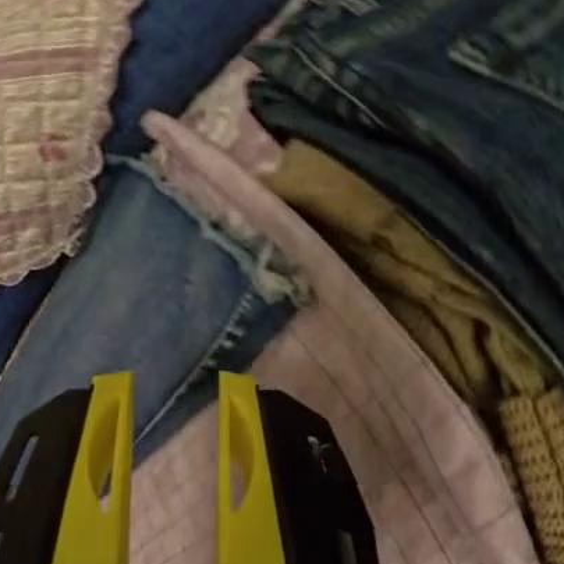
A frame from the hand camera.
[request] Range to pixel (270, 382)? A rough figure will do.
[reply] 0.21 meters
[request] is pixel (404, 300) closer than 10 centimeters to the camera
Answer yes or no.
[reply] no
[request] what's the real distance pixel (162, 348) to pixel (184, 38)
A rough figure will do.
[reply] 0.28 meters
